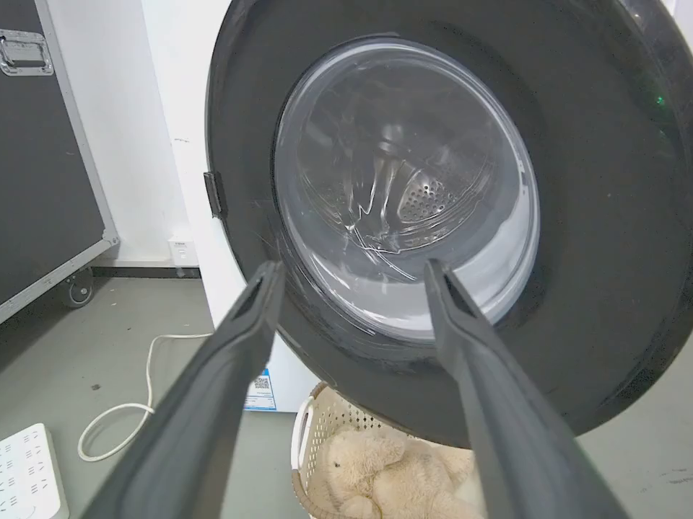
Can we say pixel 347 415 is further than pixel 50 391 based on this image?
No

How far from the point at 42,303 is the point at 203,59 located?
113.4 cm

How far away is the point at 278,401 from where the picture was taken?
673 millimetres

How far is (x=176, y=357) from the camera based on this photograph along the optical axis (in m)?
0.898

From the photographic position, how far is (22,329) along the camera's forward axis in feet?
3.470

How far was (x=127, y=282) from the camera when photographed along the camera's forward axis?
4.164 feet

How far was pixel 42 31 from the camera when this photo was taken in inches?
35.54

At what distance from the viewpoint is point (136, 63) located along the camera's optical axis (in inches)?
37.80

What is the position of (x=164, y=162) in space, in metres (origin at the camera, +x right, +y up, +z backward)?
(-0.550, 0.293, -1.080)

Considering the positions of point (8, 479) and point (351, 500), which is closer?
point (351, 500)

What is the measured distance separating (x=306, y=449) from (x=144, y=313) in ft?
2.652

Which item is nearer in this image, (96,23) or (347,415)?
(347,415)

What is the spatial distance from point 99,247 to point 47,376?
1.405ft

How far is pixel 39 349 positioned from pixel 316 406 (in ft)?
2.883

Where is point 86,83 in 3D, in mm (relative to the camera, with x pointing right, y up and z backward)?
(-737, 502, -997)

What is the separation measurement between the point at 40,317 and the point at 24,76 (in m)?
0.694

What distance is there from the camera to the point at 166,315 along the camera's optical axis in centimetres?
106.8

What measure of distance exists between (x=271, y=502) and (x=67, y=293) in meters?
0.948

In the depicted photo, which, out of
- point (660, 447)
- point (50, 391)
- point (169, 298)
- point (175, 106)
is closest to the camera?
point (175, 106)

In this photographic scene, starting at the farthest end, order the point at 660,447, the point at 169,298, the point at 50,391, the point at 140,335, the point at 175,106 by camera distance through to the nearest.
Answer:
the point at 169,298 > the point at 140,335 > the point at 50,391 > the point at 660,447 > the point at 175,106

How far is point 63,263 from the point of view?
40.38 inches

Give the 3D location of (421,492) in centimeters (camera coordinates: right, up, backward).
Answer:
(9.8, -30.8, -46.4)

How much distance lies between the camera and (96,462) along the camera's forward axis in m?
0.656
